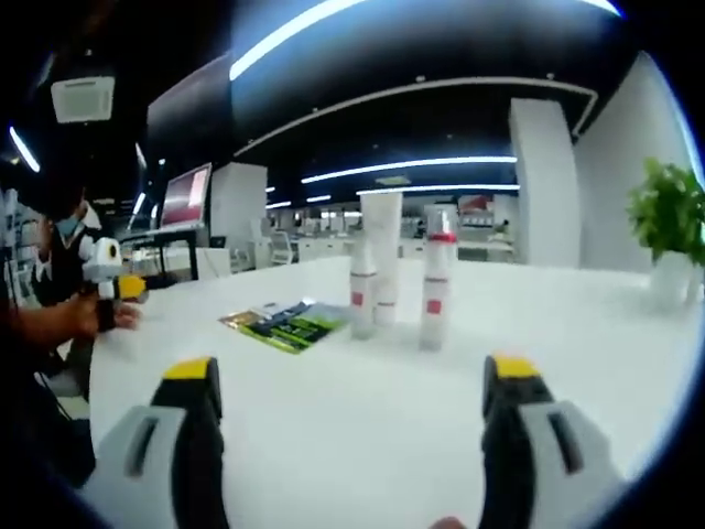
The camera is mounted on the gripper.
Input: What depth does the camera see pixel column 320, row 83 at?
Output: Pixel column 320, row 83 sits about 221.6 centimeters away.
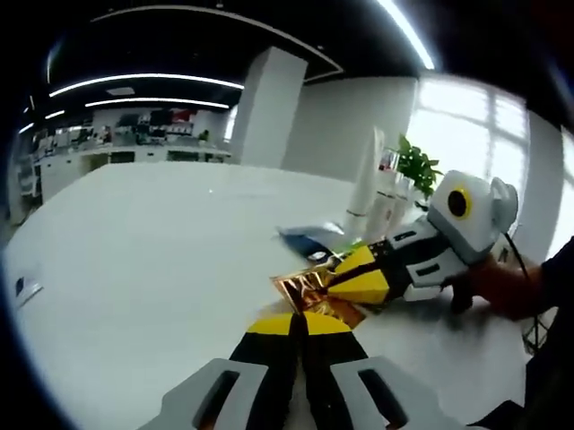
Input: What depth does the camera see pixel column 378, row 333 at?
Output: Pixel column 378, row 333 sits about 12.2 centimeters away.
